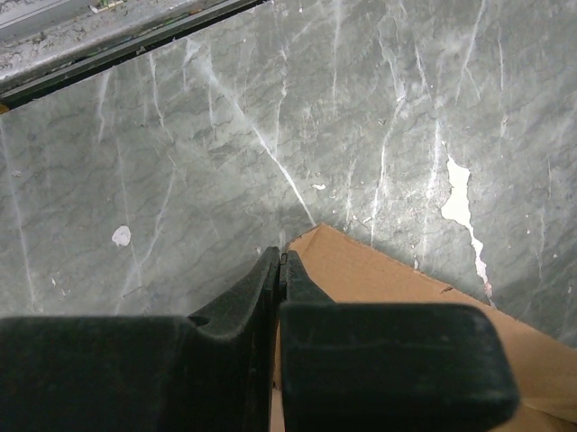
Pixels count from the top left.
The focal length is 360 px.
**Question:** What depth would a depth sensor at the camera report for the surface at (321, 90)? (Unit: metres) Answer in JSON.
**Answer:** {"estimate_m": 0.17}

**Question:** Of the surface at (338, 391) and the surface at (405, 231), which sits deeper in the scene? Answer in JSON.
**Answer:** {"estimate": "surface at (405, 231)"}

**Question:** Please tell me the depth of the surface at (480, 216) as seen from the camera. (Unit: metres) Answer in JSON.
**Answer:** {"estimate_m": 0.19}

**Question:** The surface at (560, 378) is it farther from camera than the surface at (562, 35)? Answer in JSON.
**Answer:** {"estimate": true}

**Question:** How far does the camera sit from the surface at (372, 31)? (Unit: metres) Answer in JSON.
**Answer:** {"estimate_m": 0.17}

